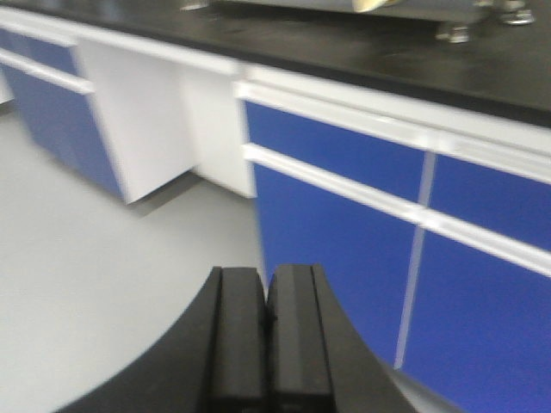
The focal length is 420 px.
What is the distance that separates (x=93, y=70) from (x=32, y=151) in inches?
41.10

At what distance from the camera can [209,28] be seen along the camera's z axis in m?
0.884

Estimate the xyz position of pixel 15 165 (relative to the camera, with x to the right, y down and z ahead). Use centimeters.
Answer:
(-116.6, -10.0, 199.1)

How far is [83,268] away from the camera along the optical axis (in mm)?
1402

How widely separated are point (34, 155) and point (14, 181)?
231 millimetres

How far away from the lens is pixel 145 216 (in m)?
1.599

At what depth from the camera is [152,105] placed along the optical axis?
1.465 meters

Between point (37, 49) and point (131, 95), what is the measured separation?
371 millimetres

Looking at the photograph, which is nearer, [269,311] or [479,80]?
[269,311]

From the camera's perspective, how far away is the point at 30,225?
1605mm

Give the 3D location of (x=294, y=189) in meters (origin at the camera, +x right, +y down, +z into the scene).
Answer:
(0.061, 0.006, 0.889)

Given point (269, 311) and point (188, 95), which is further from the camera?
point (188, 95)

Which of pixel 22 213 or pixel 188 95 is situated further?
pixel 22 213

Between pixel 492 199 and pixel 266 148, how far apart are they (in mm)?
437

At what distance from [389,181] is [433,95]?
180 millimetres

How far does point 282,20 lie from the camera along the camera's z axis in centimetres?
87.5

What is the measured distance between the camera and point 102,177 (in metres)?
1.616

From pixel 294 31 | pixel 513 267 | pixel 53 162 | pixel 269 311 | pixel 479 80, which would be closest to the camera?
pixel 269 311

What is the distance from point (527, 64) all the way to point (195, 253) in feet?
3.580

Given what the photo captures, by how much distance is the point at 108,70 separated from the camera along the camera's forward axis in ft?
4.286

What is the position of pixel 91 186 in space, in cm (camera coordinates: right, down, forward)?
(-73.5, -0.3, 180.3)

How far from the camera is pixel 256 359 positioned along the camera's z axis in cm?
8.3

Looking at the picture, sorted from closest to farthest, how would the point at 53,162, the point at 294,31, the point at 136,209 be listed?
the point at 294,31
the point at 136,209
the point at 53,162
